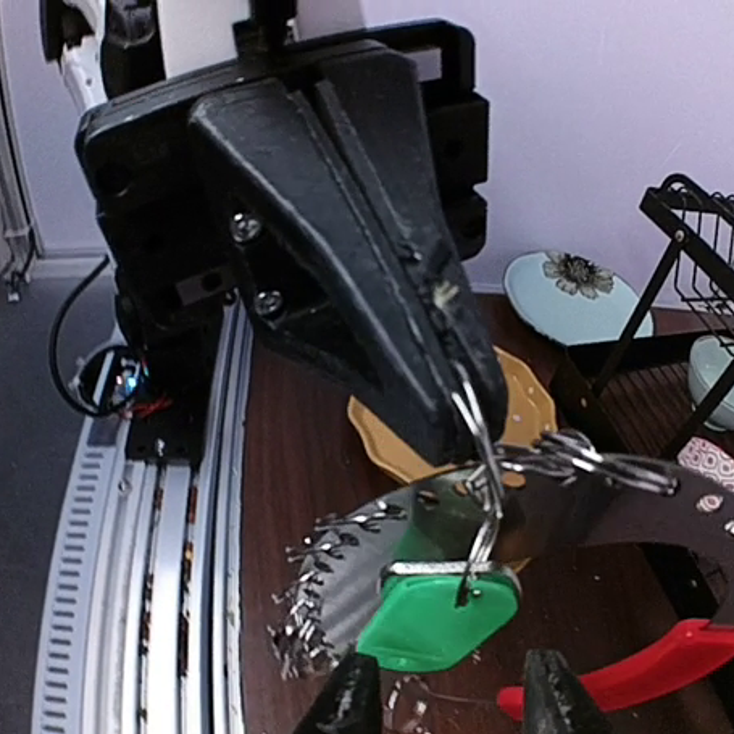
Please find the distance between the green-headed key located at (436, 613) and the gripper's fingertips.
14mm
